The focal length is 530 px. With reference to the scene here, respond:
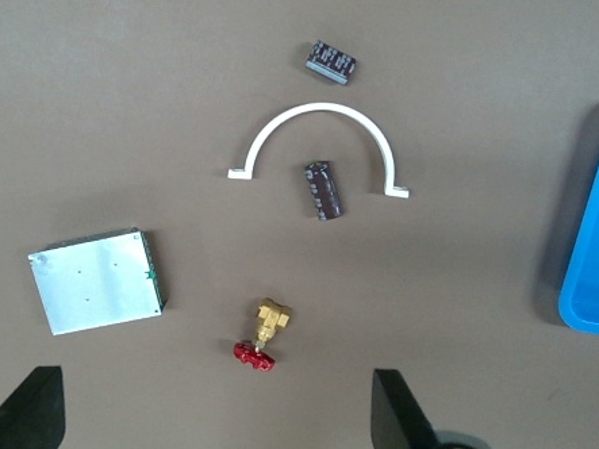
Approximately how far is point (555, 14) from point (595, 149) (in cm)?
15.6

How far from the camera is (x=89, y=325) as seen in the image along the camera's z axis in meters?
0.58

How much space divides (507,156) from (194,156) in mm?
351

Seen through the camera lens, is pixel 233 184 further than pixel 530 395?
No

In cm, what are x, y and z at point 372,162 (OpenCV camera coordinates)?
(8.1, -6.9, 59.6)

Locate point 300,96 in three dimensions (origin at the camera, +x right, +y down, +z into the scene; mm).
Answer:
(1, -141, 573)

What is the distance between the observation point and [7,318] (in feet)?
1.99

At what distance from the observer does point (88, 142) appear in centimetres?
56.6

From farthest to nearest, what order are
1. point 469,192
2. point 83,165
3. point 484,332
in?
1. point 484,332
2. point 469,192
3. point 83,165

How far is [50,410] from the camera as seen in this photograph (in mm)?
140

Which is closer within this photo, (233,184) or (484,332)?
(233,184)

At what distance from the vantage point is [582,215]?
2.059 ft

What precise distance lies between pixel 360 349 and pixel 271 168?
244 millimetres

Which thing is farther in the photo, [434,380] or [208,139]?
[434,380]

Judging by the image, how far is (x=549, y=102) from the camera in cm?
59.4

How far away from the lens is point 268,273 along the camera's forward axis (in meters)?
0.62

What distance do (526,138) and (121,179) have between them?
0.46 metres

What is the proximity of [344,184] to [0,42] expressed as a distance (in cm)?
41.1

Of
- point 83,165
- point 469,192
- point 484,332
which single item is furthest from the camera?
point 484,332

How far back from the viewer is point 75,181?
57.5cm

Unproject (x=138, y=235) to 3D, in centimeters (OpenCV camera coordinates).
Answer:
(-17.5, 1.3, 55.9)

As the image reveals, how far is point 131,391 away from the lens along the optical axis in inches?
25.16

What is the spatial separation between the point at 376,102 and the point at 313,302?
0.792 feet
